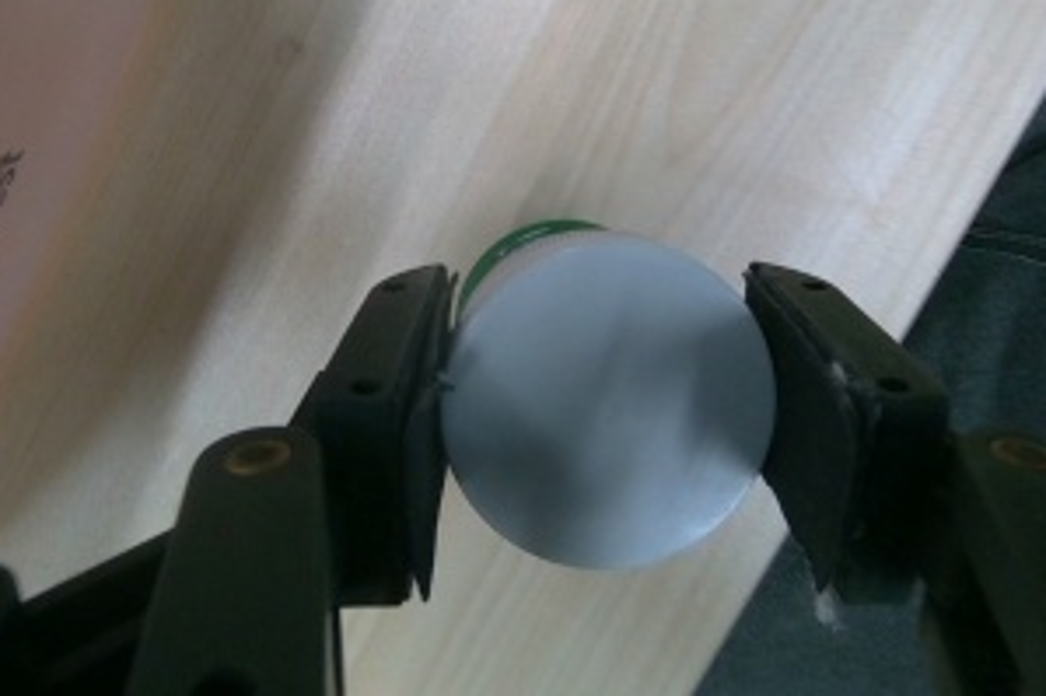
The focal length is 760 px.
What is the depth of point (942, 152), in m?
0.174
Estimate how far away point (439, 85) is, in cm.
15.9
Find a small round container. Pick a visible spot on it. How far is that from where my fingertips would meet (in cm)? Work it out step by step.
Where the fingertips would meet: at (589, 327), depth ≈ 11.4 cm
Small round container: at (610, 400), depth ≈ 9.0 cm
Ahead = object depth - fingertip depth = 9.0 - 11.4 = -2.4 cm
Right of the fingertips ≈ 0.0 cm
Down from the fingertips ≈ 0.7 cm
Total distance = sqrt(ahead^2 + right^2 + down^2) = sqrt((-2.4)^2 + 0.0^2 + 0.7^2) = 2.5 cm
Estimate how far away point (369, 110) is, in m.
0.158
